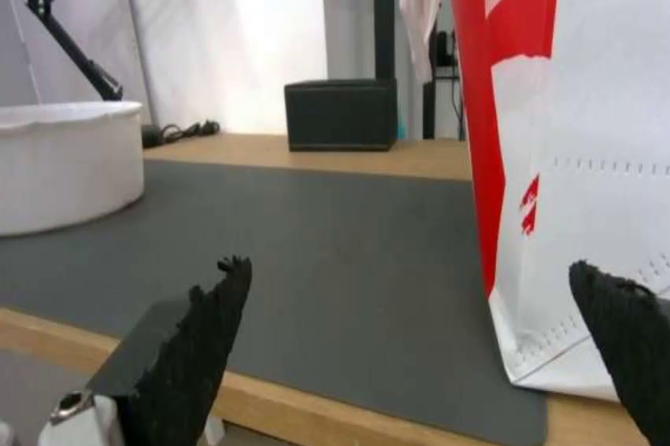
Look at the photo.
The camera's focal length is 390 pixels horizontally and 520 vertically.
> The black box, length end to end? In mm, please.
about 213 millimetres
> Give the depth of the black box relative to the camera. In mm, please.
about 737 millimetres
